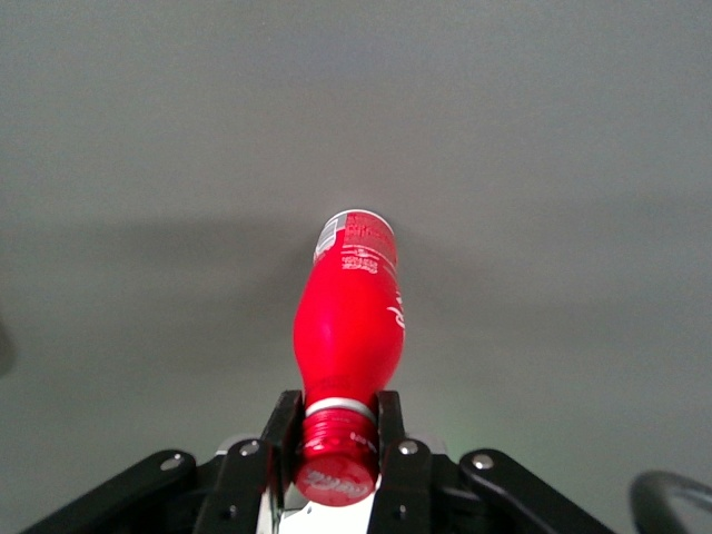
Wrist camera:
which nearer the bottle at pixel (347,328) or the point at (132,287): The bottle at pixel (347,328).
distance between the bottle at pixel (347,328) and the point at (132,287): 0.21 meters.
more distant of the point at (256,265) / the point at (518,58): The point at (256,265).
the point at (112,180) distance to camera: 0.27 meters.
